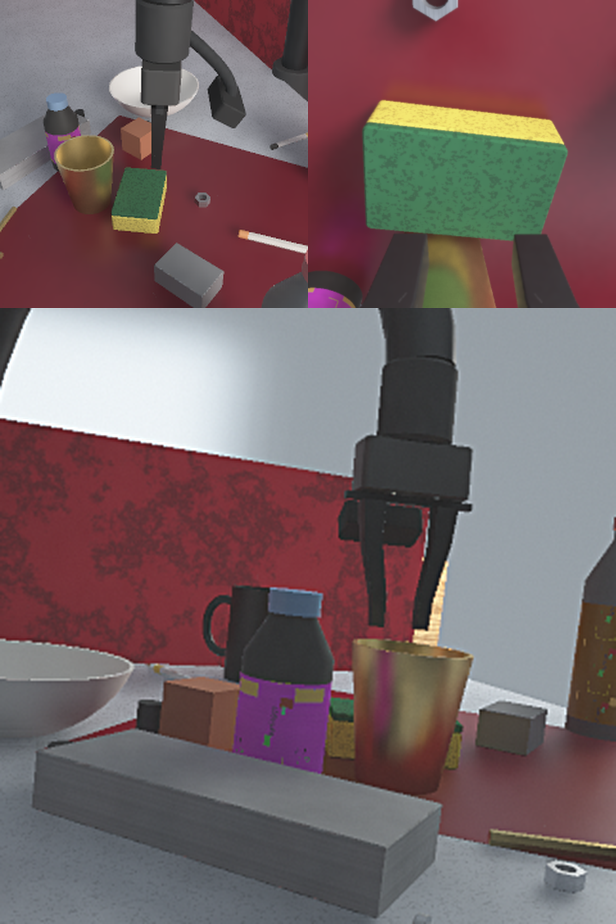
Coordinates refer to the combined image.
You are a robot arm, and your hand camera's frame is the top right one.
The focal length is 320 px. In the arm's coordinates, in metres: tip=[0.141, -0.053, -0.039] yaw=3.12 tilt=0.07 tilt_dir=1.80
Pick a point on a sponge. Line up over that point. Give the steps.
Sponge: at (459, 171)
Where the gripper would land: (468, 150)
Offset right in the picture ≈ -0.005 m
Offset up in the picture ≈ -0.011 m
Picture right, in the arm's axes = (cos(yaw), sin(yaw)) = (cos(3.12), sin(3.12)) = (-1.000, 0.022)
Picture up, in the arm's axes = (-sin(yaw), cos(yaw)) = (-0.022, -1.000)
Move = offset right × picture right + offset up × picture up = -0.005 × (-1.000, 0.022) + (-0.011) × (-0.022, -1.000) = (0.005, 0.011) m
Target = tip + move = (0.141, -0.053) + (0.005, 0.011) = (0.146, -0.042) m
Length of the move = √(0.005² + 0.011²) = 0.012 m
Lined up before the move (within 0.02 m)? 0.012 < 0.02, so yes
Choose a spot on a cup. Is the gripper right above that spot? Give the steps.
Cup: at (456, 274)
Where the gripper would land: (468, 150)
Offset right in the picture ≈ -0.007 m
Offset up in the picture ≈ -0.065 m
Picture right, in the arm's axes = (cos(yaw), sin(yaw)) = (cos(3.12), sin(3.12)) = (-1.000, 0.022)
Picture up, in the arm's axes = (-sin(yaw), cos(yaw)) = (-0.022, -1.000)
Move = offset right × picture right + offset up × picture up = -0.007 × (-1.000, 0.022) + (-0.065) × (-0.022, -1.000) = (0.008, 0.065) m
Target = tip + move = (0.141, -0.053) + (0.008, 0.065) = (0.149, 0.012) m
Length of the move = √(0.008² + 0.065²) = 0.065 m
Lined up (within 0.02 m)? 0.065 ≥ 0.02, so no
